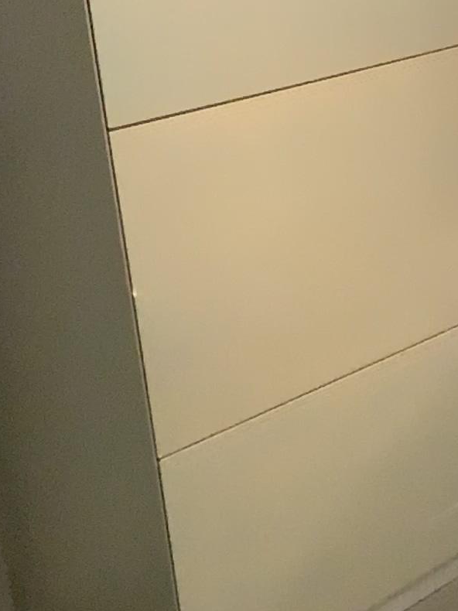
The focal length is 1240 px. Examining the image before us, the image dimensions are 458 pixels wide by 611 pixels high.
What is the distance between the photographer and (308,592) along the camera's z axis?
225cm

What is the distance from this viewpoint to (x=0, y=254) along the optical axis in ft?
6.71

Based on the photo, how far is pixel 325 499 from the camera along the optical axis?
7.27ft

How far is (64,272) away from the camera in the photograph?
75.8 inches

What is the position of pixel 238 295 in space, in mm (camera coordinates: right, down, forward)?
(16, -14, 1973)

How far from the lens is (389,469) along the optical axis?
231 centimetres

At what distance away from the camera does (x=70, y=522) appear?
2162 mm

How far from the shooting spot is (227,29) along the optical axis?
1.85 meters

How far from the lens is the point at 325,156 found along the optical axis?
2033 millimetres

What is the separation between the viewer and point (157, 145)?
1.81m
